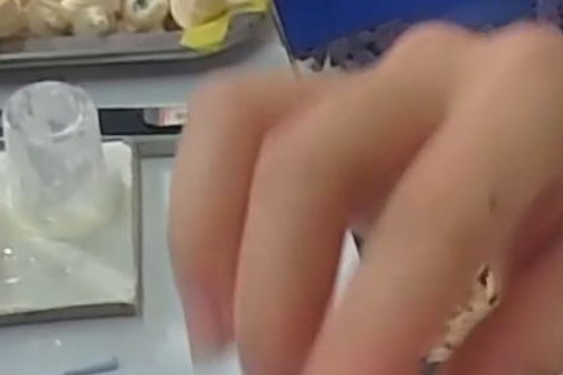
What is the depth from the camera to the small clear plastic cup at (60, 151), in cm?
27.0
